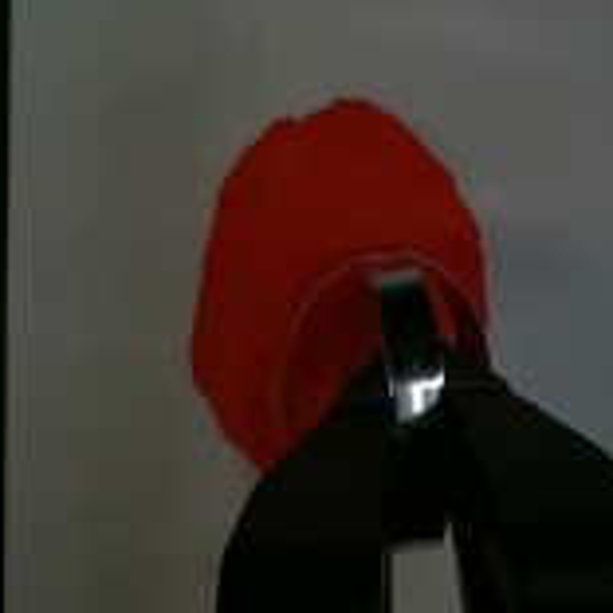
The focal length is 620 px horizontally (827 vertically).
1. The board @ [115, 37] from the dough @ [304, 273], distance?
9.4 cm
2. Give me the range from the camera to the board @ [115, 37].
23.0 cm
3. If I'm looking through this camera, how far away is the dough @ [304, 273]?
21.8 cm
4. Give me the depth of the point at [155, 174].
22.9 cm
5. Report the depth value at the point at [123, 218].
23.0 cm
6. what is distance of the point at [17, 324] to the camera
23.5 cm
